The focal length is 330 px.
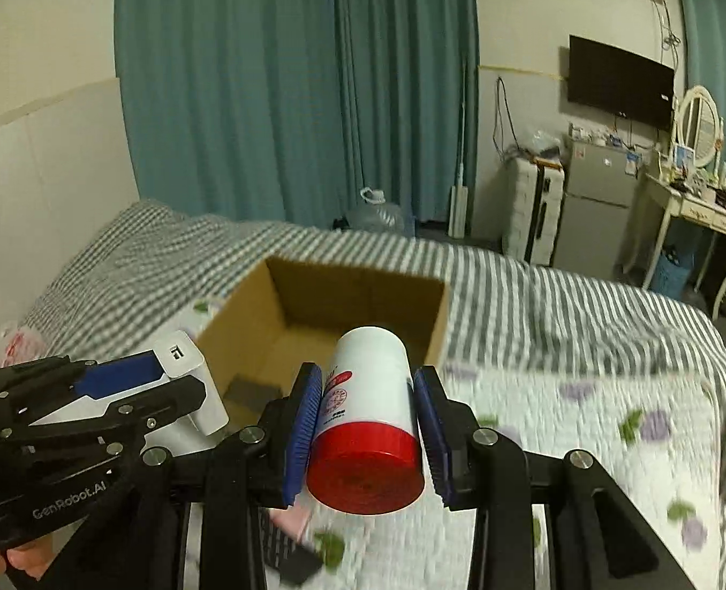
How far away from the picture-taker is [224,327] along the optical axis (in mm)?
331

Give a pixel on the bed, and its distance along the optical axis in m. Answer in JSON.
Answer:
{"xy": [582, 436], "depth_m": 0.274}

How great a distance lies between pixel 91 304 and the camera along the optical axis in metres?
0.400

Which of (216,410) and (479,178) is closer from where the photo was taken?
(216,410)

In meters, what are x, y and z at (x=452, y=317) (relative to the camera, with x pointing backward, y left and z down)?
(-0.436, -0.121, 0.030)

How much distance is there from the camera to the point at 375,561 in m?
0.219

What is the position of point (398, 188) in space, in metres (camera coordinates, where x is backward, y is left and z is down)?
(-2.250, -0.248, -0.756)

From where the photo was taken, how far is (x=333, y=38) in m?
1.704

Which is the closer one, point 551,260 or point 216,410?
point 216,410

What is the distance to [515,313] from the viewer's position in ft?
1.419

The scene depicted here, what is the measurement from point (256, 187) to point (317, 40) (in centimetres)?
105.9

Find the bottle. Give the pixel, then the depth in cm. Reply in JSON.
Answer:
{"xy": [368, 409], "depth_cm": 9.4}

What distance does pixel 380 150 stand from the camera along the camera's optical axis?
2145 mm

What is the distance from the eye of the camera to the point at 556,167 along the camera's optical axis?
136.5 cm

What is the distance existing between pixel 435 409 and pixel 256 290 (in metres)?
0.321

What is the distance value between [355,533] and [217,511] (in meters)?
0.261

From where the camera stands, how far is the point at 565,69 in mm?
1318

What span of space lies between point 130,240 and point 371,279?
2.335 feet

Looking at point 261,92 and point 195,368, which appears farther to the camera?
point 261,92
